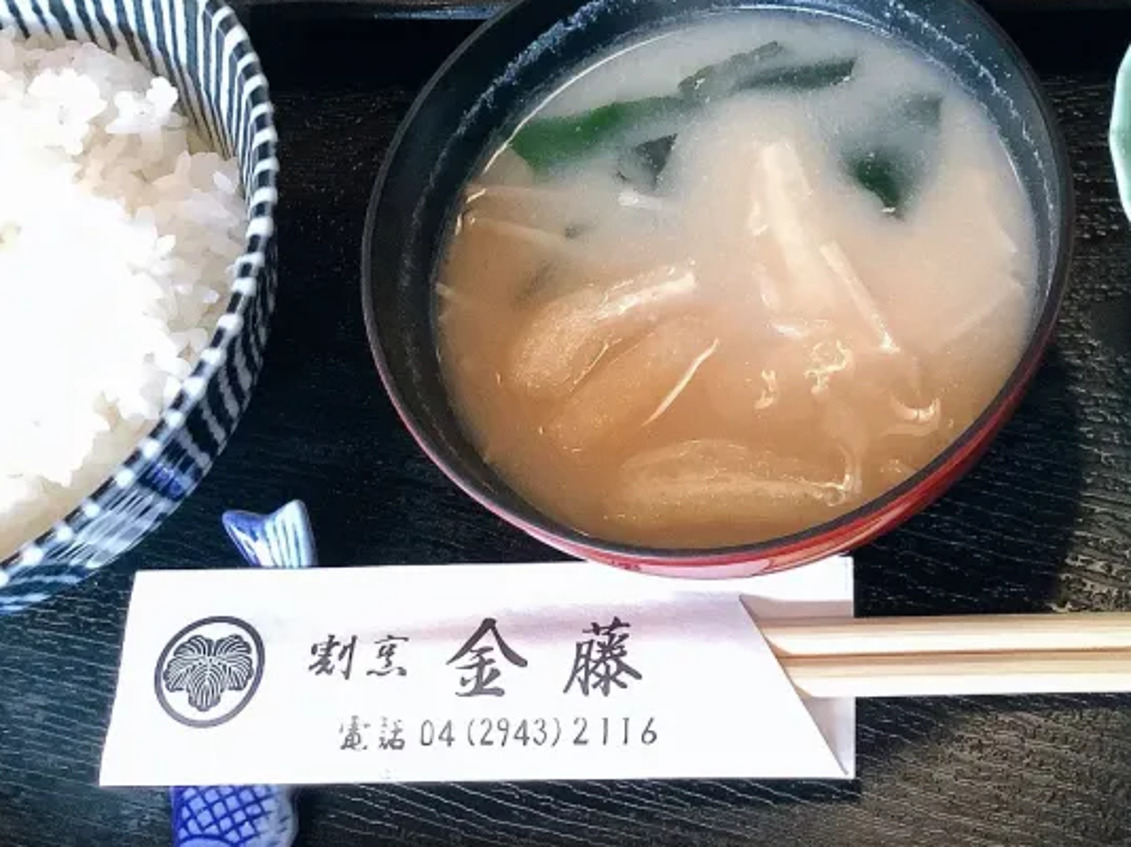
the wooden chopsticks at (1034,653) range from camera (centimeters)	31
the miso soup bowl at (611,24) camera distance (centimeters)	34
